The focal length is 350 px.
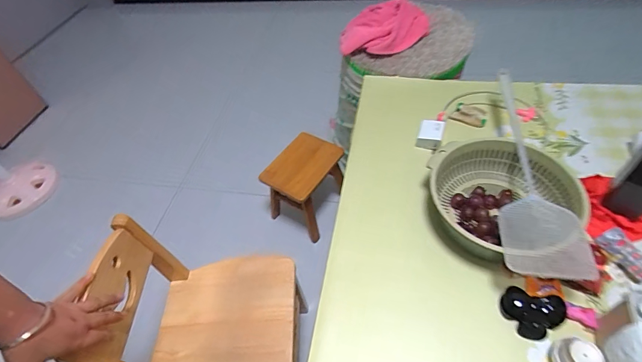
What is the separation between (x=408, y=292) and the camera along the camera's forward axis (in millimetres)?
582

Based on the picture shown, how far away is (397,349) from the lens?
1.786 feet

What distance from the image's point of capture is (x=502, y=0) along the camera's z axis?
6.739 ft

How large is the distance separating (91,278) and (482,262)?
24.37 inches

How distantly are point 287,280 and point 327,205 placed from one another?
1.645 feet

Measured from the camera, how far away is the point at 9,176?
4.524ft

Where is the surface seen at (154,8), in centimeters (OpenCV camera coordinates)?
(-109.7, -113.9, 231.9)

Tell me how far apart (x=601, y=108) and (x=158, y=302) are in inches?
45.22

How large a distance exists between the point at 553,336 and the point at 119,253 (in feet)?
2.30

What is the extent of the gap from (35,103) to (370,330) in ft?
6.69

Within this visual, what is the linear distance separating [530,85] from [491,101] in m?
0.12

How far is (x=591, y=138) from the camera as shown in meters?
0.71

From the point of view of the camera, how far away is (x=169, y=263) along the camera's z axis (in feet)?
2.55

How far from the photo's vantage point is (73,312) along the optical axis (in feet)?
1.66

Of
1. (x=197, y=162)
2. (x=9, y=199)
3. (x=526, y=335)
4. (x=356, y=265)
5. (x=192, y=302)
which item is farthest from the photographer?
(x=197, y=162)

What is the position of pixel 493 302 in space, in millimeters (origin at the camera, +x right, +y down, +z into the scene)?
(259, 182, 529)

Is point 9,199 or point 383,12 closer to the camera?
point 383,12

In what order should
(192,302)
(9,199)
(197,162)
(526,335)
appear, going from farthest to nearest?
(197,162), (9,199), (192,302), (526,335)

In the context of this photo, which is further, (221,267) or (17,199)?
(17,199)

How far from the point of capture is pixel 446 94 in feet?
2.76

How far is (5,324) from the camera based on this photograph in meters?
0.42

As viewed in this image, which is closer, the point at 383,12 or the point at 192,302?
the point at 192,302

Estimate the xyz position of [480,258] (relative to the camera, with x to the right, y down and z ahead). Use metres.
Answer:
(0.257, 0.124, 0.567)
